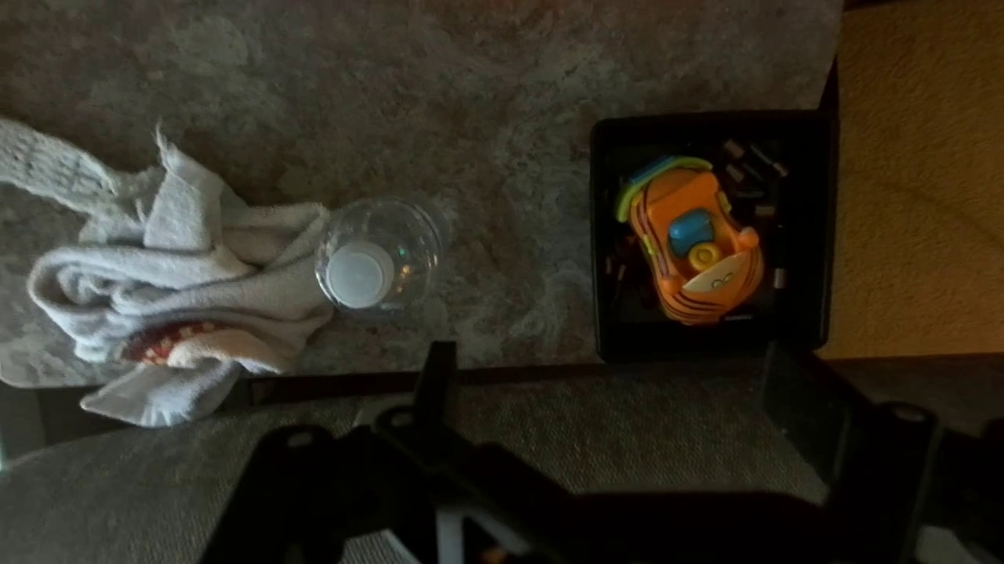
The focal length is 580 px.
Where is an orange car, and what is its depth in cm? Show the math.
Pixel: (702, 251)
Edge pixels: (655, 163), (729, 310)
Size in pixels = √((729 - 655)² + (310 - 163)²) = 165 px
True size ≈ 11.5 cm
Depth = focal length · true size / size in pixels = 580 · 11.5 / 165 = 40.4 cm
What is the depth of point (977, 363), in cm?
44.5
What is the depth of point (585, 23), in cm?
42.0
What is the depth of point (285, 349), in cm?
41.0
